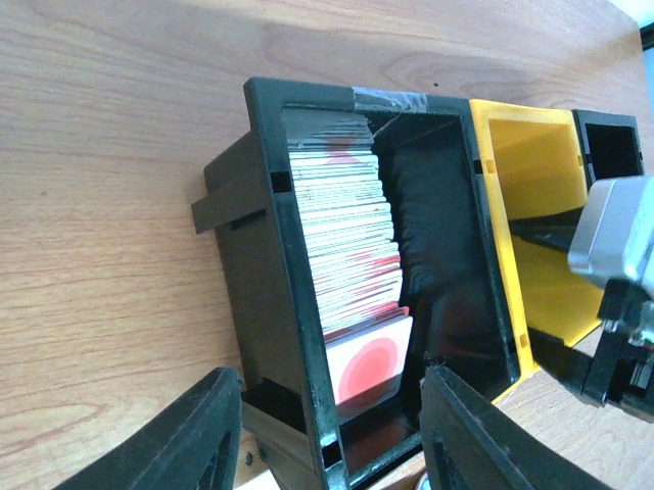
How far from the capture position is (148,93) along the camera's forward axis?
0.18m

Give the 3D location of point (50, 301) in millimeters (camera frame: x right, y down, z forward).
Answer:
(-106, 22, 154)

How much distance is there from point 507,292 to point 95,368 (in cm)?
18.7

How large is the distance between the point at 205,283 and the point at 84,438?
78 mm

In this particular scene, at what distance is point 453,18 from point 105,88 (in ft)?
0.94

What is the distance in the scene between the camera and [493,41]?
36.8cm

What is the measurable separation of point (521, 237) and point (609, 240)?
0.389 ft

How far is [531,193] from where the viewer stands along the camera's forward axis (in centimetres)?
28.5

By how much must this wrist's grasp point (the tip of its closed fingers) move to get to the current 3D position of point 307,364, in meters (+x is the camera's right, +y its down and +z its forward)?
(-0.007, 0.003, 0.031)

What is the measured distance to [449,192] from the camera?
203mm

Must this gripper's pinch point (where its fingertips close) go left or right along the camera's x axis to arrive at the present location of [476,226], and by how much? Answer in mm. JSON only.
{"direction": "right", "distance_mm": 73}

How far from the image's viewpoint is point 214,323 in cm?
19.0

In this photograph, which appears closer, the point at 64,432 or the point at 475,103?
the point at 64,432

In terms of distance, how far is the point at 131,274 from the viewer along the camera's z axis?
17.1cm

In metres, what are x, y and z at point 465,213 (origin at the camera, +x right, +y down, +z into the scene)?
(0.070, -0.016, 0.197)

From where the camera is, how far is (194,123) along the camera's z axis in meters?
0.20

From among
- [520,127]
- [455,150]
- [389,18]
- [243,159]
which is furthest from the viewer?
[389,18]

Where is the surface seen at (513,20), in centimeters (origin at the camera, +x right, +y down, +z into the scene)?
(19.0, -22.6, 39.6)

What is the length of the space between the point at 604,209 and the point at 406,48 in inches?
7.72

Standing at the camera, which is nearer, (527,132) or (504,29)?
(527,132)

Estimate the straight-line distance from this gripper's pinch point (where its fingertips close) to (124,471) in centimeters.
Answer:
5.0

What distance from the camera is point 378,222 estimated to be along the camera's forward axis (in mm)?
221

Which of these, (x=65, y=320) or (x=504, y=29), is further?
(x=504, y=29)

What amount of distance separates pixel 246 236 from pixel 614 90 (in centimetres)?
60.9

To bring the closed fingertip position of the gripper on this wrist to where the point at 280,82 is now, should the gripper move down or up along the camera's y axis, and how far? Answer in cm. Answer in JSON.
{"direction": "up", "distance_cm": 8.9}

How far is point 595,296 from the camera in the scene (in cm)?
26.4

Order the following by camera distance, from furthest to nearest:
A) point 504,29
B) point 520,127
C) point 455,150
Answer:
1. point 504,29
2. point 520,127
3. point 455,150
